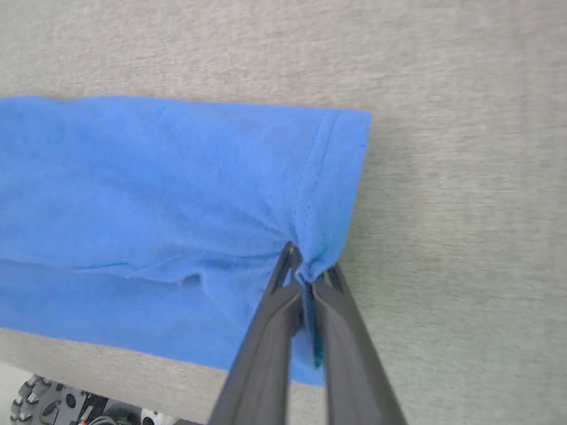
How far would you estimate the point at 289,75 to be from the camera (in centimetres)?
13.3

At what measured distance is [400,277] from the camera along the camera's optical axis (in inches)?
4.77

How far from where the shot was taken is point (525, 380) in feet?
0.355

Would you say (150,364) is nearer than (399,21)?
No

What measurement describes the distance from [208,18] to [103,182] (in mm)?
97

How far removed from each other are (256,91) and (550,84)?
0.403ft

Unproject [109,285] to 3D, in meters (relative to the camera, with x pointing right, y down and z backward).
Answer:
(-0.090, 0.038, -0.157)

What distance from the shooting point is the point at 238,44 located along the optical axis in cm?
14.1

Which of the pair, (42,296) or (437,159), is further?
(42,296)

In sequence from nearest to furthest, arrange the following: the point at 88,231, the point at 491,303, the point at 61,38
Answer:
the point at 491,303 < the point at 88,231 < the point at 61,38

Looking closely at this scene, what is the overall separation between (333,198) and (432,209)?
0.046 m

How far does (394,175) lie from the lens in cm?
12.0

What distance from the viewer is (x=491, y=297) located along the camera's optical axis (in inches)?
4.36

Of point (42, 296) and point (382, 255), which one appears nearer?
point (382, 255)

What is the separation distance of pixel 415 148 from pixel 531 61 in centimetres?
5.6

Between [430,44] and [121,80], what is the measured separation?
0.154 metres

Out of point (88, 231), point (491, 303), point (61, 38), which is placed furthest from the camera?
point (61, 38)

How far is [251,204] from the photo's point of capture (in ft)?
0.401

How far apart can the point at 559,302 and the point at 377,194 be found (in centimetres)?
8.3

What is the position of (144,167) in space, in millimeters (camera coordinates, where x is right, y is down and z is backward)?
(-66, -21, -143)

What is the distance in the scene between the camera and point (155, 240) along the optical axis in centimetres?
14.2

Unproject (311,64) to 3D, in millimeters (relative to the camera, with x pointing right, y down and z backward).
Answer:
(13, -67, -130)

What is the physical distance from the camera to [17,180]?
0.550ft
